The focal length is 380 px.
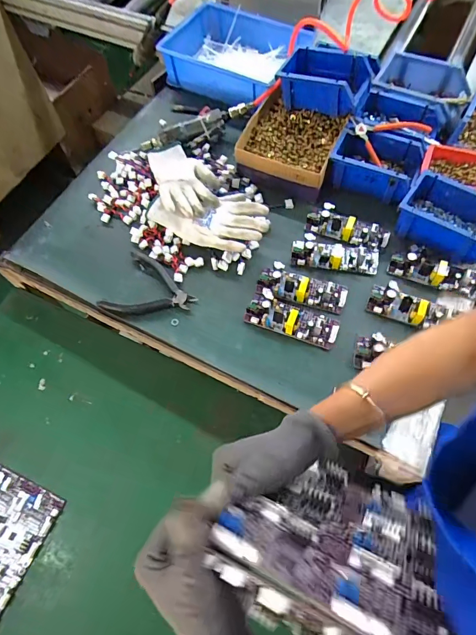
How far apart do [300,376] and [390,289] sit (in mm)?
198

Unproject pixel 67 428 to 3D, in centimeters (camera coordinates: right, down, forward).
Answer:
(-27.6, 17.9, 62.1)

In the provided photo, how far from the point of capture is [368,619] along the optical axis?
0.805ft

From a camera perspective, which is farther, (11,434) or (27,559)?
(11,434)

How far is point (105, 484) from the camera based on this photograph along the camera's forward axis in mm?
582

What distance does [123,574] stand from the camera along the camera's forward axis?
523mm

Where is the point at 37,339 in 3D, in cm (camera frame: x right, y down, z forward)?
(-36.3, 4.0, 69.9)

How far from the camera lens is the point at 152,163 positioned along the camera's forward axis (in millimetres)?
757

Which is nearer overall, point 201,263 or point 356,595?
point 356,595

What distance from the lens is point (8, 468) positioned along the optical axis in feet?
1.95

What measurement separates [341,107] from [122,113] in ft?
5.06

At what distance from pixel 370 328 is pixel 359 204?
0.26 m

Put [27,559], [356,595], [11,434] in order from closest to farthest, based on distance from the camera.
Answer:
[356,595], [27,559], [11,434]

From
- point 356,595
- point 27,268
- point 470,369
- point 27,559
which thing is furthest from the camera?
point 27,268

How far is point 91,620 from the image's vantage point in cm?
50.0

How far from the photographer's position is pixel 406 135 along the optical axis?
68.9cm

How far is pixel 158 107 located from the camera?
87.1 cm

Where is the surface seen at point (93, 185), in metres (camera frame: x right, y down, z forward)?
(-0.292, -0.267, 0.780)

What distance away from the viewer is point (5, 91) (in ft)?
4.48

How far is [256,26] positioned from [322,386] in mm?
855

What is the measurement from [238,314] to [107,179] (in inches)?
16.10

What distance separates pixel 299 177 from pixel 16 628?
791 mm

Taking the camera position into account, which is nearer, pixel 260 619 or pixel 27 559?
pixel 260 619
